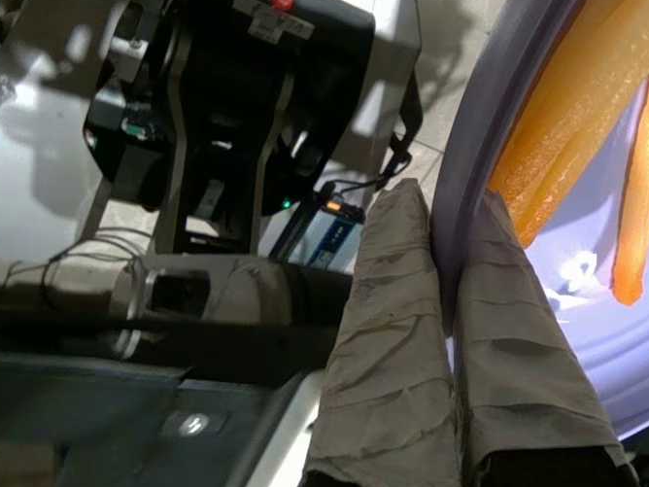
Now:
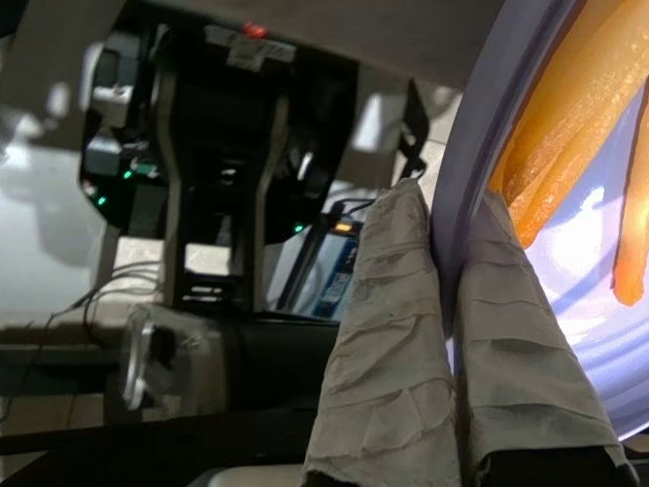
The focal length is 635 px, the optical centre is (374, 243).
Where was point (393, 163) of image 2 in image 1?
[383, 153]
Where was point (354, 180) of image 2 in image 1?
[346, 162]
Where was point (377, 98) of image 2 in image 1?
[381, 85]
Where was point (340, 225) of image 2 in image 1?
[331, 203]
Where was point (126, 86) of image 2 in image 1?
[143, 42]
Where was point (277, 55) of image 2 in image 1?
[296, 31]
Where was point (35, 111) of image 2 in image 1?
[52, 52]
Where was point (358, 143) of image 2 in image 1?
[357, 126]
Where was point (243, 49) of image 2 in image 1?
[265, 20]
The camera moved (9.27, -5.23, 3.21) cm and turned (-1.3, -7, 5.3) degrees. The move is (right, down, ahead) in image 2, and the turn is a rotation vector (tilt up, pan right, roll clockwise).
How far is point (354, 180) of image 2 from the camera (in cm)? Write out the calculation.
Match in image 1: (346, 162)
Lens distortion: small
Corrected for the turn = (346, 162) rotated by (1.3, 7, -5.3) degrees = (416, 147)
Disparity in x = 416 - 354 = 62 px
Pixels from centre = 416 - 374 = 42 px
Depth = (focal length * move right - pixels from centre * move ahead) / disparity = (635 * 9.27 - 42 * 3.21) / 62 = (5886.45 - 134.82) / 62 = 5751.63 / 62 = 92.8 cm
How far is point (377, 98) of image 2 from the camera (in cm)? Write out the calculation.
Match in image 1: (381, 85)
Lens distortion: small
Corrected for the turn = (381, 85) rotated by (1.3, 7, -5.3) degrees = (444, 65)
Disparity in x = 444 - 377 = 67 px
Pixels from centre = 444 - 374 = 70 px
Depth = (focal length * move right - pixels from centre * move ahead) / disparity = (635 * 9.27 - 70 * 3.21) / 67 = (5886.45 - 224.7) / 67 = 5661.75 / 67 = 84.5 cm
